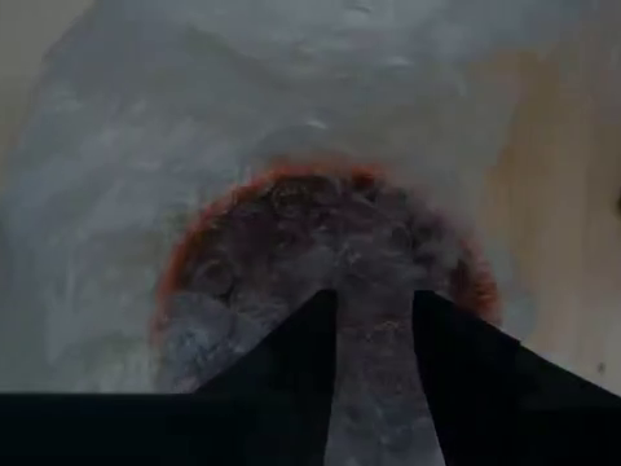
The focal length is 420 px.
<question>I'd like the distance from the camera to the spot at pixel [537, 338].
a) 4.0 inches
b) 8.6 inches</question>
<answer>b) 8.6 inches</answer>
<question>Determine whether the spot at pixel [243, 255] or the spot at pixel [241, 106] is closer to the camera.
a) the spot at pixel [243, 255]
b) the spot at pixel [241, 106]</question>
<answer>a) the spot at pixel [243, 255]</answer>
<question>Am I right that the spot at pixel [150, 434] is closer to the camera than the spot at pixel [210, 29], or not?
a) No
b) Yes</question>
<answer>b) Yes</answer>
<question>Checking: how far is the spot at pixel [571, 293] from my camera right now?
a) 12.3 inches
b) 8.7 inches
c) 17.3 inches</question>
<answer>b) 8.7 inches</answer>
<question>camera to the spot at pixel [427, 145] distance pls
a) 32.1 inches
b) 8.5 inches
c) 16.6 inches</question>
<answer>b) 8.5 inches</answer>
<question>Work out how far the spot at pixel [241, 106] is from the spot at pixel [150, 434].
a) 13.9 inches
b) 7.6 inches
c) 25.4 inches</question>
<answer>b) 7.6 inches</answer>
